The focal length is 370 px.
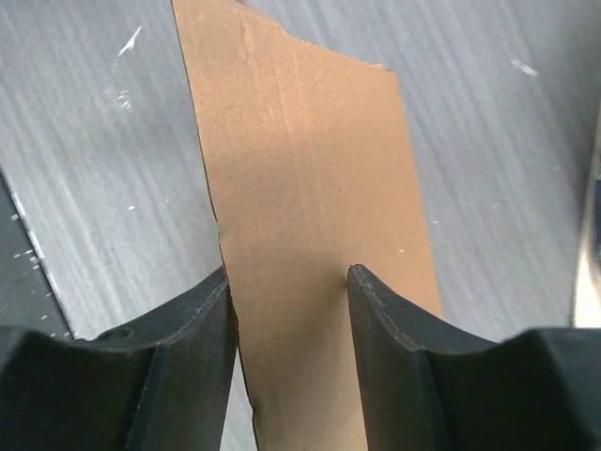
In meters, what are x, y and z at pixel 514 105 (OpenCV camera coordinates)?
(0.165, -0.093, 0.283)

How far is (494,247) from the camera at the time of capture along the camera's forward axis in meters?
0.275

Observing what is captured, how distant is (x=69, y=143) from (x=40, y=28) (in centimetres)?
7.3

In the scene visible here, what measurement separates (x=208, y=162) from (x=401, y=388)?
84 mm

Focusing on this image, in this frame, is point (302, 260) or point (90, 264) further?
point (90, 264)

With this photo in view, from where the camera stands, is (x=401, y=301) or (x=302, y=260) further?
(x=302, y=260)

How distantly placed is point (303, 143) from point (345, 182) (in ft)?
0.100

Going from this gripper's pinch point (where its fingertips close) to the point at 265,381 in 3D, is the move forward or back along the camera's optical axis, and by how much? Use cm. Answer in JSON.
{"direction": "back", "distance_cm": 2.8}

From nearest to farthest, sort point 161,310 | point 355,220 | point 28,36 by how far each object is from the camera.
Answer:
point 161,310, point 355,220, point 28,36

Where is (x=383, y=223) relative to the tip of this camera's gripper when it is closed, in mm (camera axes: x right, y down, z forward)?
(45, -19, 43)

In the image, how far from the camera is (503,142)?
280mm

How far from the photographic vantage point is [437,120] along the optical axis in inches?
10.66

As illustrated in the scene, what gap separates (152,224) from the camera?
234mm

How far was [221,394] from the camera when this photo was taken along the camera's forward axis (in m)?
0.109

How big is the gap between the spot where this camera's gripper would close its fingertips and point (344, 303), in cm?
2.6

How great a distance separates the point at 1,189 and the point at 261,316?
0.200 meters

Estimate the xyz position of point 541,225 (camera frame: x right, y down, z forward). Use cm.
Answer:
(18.6, 0.1, 28.3)

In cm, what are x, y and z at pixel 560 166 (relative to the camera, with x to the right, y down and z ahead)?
(20.4, -4.6, 28.8)

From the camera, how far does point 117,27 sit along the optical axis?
235mm

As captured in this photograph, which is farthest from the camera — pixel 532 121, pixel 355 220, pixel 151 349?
pixel 532 121

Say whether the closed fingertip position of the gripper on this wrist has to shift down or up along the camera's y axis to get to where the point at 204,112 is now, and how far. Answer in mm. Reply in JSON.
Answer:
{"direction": "up", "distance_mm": 54}

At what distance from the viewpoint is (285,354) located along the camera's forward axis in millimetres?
128

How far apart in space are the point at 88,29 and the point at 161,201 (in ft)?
0.389

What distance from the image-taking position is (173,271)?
0.770 feet

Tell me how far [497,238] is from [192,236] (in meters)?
0.221

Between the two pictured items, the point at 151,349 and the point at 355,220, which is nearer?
the point at 151,349

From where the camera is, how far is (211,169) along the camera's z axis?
11.6cm
